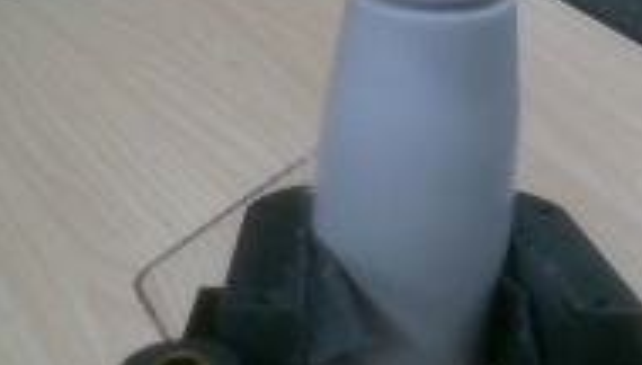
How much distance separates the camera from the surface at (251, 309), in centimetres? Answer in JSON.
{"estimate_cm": 7}

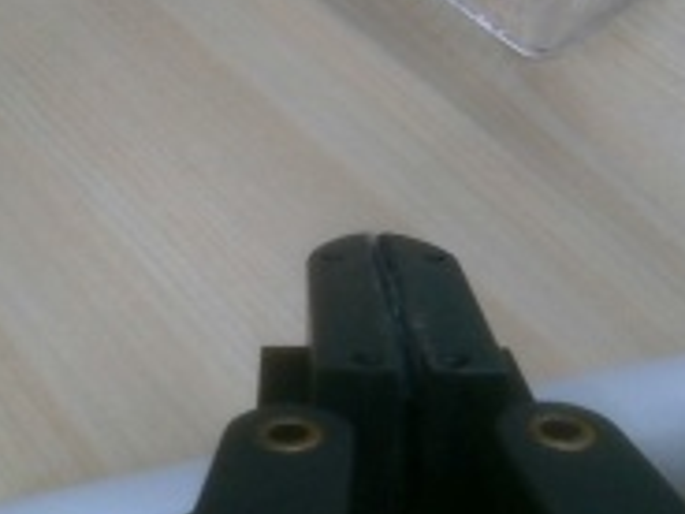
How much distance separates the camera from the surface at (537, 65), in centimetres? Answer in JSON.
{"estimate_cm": 21}

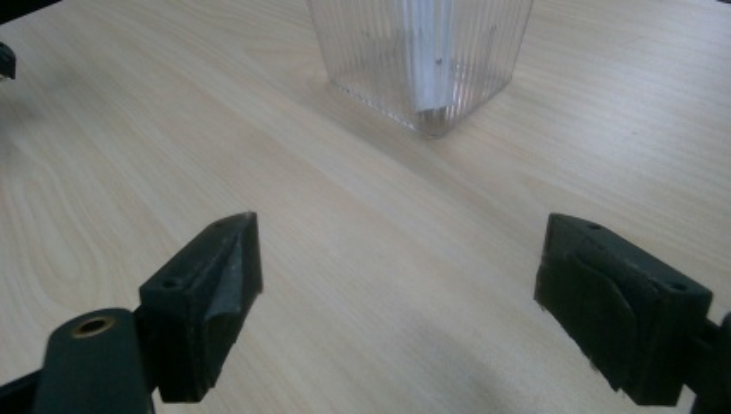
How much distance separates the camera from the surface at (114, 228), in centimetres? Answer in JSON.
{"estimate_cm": 21}

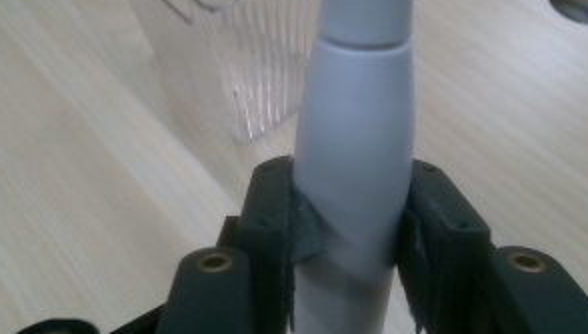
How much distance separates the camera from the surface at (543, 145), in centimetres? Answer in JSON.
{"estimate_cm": 26}

